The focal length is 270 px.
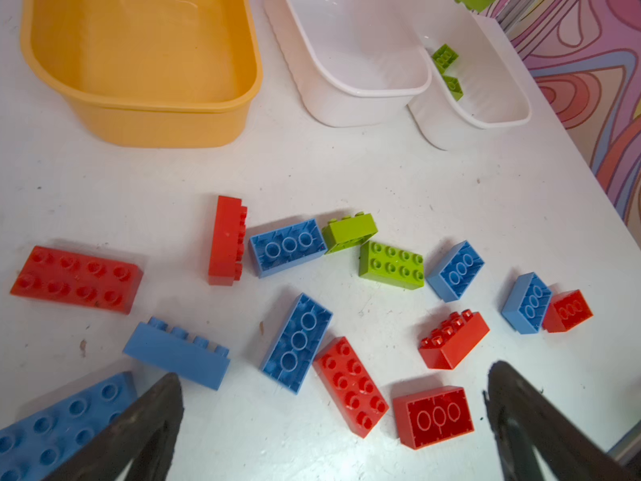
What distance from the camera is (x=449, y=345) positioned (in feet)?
0.81

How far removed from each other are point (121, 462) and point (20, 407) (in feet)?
0.56

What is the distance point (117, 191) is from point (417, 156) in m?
0.34

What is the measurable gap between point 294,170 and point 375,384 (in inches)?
8.15

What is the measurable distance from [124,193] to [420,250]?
0.30 metres

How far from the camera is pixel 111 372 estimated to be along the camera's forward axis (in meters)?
0.18

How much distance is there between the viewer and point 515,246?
37.4 cm

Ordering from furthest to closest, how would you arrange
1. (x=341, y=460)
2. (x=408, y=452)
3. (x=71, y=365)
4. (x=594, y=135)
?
(x=594, y=135)
(x=408, y=452)
(x=341, y=460)
(x=71, y=365)

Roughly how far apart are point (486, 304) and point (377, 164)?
20.1 centimetres

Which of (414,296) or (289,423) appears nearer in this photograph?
(289,423)

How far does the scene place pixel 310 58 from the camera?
0.27 m

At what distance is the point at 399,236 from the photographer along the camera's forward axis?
0.31 m

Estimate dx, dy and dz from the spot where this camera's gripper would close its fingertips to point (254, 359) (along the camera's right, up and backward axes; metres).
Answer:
(-0.050, -0.040, -0.122)

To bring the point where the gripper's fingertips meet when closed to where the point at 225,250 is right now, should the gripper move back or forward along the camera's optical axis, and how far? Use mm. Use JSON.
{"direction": "forward", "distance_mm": 112}

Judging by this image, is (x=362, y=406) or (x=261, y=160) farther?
(x=261, y=160)

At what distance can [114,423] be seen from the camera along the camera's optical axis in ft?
0.23

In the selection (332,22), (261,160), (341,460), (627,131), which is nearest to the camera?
(341,460)

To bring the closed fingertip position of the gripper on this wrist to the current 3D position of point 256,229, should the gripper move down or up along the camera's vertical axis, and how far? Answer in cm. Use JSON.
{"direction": "up", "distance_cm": 5.9}

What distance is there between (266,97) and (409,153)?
0.20 meters

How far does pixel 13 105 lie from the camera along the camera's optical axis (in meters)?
0.22

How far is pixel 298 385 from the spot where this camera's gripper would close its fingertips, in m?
0.12

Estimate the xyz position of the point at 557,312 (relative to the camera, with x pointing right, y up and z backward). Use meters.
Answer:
(0.279, -0.079, -0.327)

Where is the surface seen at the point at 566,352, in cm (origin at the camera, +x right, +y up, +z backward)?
(29.9, -12.7, -34.0)

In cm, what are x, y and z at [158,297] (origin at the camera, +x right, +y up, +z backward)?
(-12.7, -4.2, -20.8)

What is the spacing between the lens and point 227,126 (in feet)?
0.78

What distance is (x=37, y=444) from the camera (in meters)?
0.15

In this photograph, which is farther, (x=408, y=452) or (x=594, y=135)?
(x=594, y=135)
